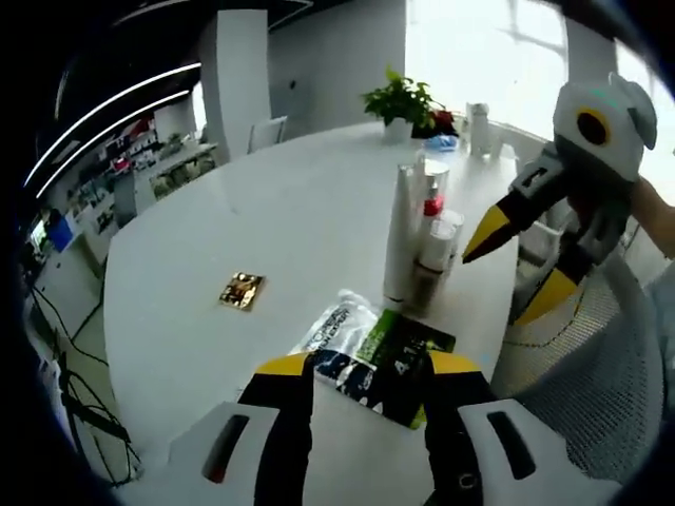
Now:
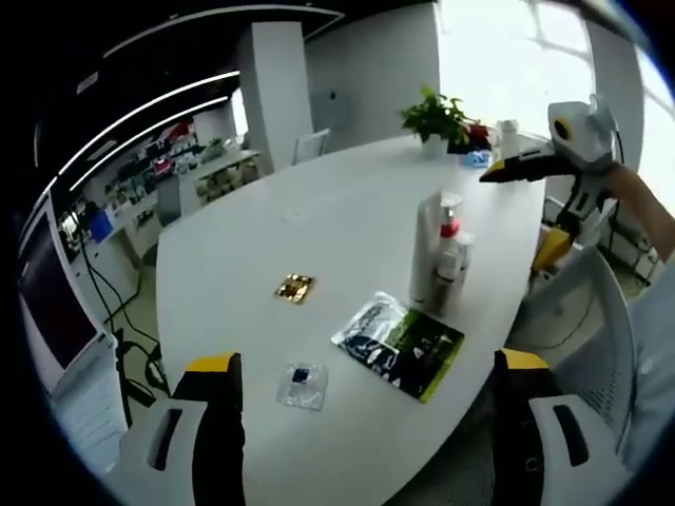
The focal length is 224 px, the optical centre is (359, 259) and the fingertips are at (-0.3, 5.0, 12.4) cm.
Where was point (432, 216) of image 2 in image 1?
[415, 187]
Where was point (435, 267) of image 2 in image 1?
[417, 255]
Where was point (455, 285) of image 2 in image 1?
[442, 277]
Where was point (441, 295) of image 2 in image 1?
[424, 291]
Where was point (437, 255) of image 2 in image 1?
[419, 239]
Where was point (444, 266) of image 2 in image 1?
[429, 253]
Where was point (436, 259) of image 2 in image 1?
[418, 245]
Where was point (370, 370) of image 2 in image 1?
[342, 394]
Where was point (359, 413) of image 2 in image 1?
[334, 451]
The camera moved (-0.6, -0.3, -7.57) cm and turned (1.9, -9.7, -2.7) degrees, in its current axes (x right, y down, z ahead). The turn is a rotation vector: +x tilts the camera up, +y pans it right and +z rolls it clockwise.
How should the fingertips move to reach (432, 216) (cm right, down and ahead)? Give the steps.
Match in image 1: (415, 187)
Lens distortion: small
Without the rotation = (415, 187) rotated by (-1.9, 9.7, 2.7) degrees = (460, 195)
Parallax in x = 460 - 432 = 28 px
Pixels from centre = 460 - 359 = 101 px
Depth = (focal length * move right - pixels from centre * move ahead) / parallax = (224 * (-0.6) - 101 * (-7.57)) / 28 = (-134.4 - (-764.57)) / 28 = 630.17 / 28 = 22.5 cm
Right of the camera: about 7.8 cm
Down from the camera: about -4.5 cm
Offset = (right, down, depth) - fingertips = (7.8, -4.5, 22.5) - (-0.3, 5.0, 12.4) = (8.1, -9.5, 10.1) cm
Between the fingers? no
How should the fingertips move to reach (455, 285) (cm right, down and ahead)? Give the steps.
Match in image 1: (442, 277)
Lens distortion: too large to triangulate
Depth by eye: about 27.9 cm
Right of the camera: about 12.8 cm
Down from the camera: about 3.4 cm
Offset = (right, down, depth) - fingertips = (12.8, 3.4, 27.9) - (-0.3, 5.0, 12.4) = (13.1, -1.6, 15.5) cm
Between the fingers? no
